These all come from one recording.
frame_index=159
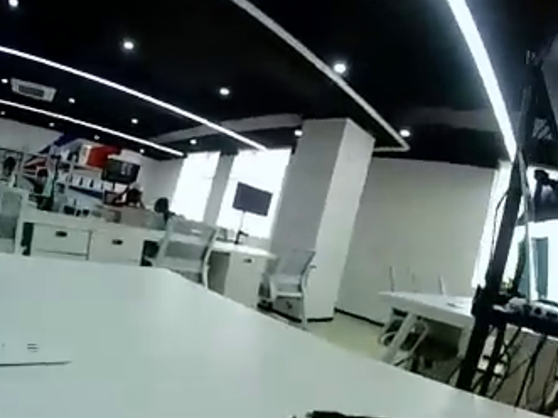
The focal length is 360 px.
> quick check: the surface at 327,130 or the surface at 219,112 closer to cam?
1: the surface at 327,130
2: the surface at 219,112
1: the surface at 327,130
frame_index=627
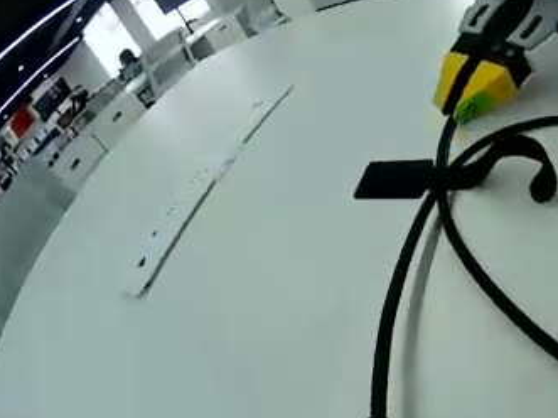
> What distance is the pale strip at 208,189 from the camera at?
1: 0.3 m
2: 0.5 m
1: 0.3 m
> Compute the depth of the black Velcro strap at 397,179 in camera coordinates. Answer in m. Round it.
0.2 m
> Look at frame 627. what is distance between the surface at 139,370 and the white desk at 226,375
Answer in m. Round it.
0.1 m
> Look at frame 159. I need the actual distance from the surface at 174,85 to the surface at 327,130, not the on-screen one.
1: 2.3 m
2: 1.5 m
1: 2.3 m
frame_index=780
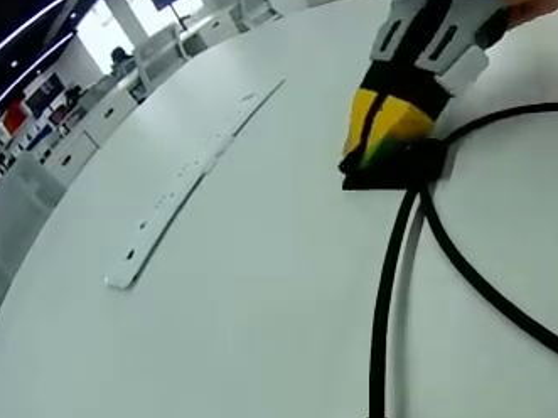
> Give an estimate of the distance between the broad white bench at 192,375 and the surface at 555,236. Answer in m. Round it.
0.2 m
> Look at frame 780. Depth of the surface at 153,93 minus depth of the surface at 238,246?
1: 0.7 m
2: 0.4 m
1: 0.7 m
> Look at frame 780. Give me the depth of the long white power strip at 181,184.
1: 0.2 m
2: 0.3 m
2: 0.3 m
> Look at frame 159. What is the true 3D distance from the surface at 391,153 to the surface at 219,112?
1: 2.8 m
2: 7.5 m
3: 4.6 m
1: 2.8 m
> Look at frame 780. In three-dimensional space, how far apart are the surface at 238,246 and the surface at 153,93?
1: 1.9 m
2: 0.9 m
2: 0.9 m
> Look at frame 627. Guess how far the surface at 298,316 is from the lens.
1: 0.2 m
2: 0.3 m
1: 0.2 m
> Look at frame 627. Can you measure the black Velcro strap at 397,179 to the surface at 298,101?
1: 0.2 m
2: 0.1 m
1: 0.2 m
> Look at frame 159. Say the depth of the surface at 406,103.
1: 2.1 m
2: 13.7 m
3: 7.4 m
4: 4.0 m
4: 4.0 m
